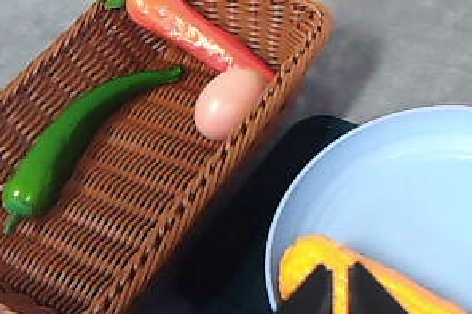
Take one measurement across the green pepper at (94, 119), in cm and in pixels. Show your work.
Real size: about 14.1 cm
Endpoints: (5, 208), (145, 70)
Size in the image = sqrt((145 - 5)^2 + (208 - 70)^2) = 197 px
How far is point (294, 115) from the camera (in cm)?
52.9
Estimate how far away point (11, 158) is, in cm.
50.0
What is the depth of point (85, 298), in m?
0.431
